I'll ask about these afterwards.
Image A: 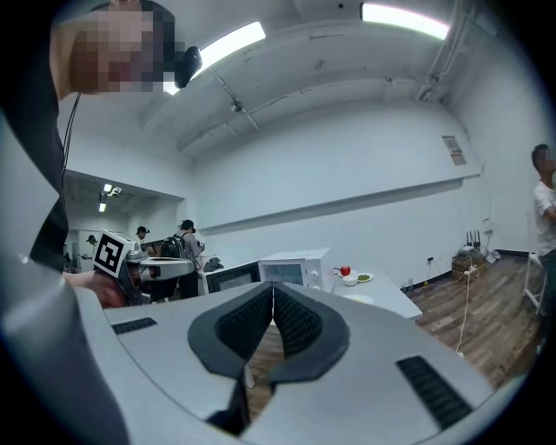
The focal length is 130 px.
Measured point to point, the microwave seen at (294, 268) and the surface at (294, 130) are 2.04 m apart.
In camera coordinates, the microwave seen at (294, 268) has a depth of 0.93 m.
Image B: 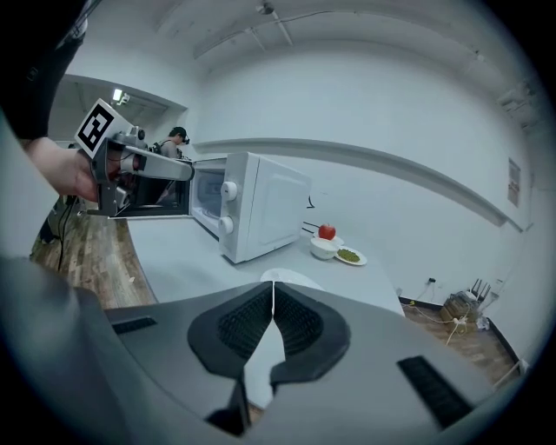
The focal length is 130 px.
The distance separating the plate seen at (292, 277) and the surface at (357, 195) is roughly 1.25 m.
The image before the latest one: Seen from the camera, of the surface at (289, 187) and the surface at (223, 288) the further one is the surface at (289, 187).
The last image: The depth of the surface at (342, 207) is 1.27 m.
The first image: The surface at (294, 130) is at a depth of 1.89 m.
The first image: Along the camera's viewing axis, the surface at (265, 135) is 2.05 m out.
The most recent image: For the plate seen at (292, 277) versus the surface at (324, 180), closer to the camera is the plate seen at (292, 277).
